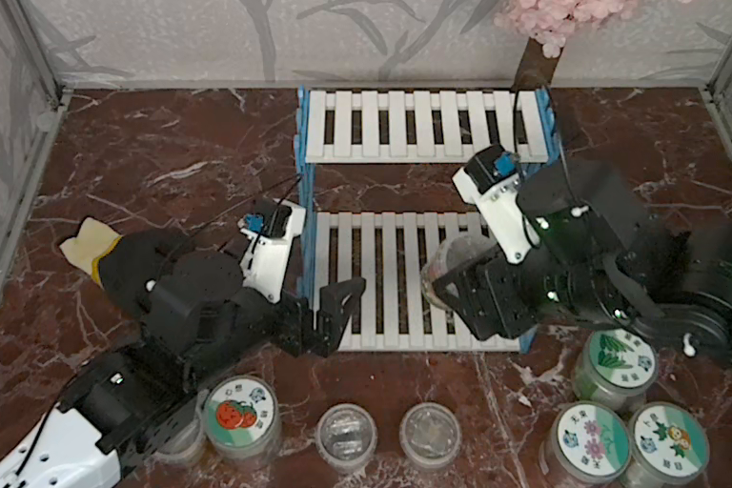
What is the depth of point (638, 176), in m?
1.114
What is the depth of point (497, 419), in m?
0.868
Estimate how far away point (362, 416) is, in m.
0.811
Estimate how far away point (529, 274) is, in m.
0.551
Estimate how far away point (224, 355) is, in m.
0.611
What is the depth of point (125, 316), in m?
0.951
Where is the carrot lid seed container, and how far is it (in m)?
(669, 442), 0.768 m
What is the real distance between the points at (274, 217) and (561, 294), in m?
0.255
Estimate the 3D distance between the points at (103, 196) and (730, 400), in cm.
92.2
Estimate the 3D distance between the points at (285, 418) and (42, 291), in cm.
39.6
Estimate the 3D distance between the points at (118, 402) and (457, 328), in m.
0.502
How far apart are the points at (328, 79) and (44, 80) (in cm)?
49.5
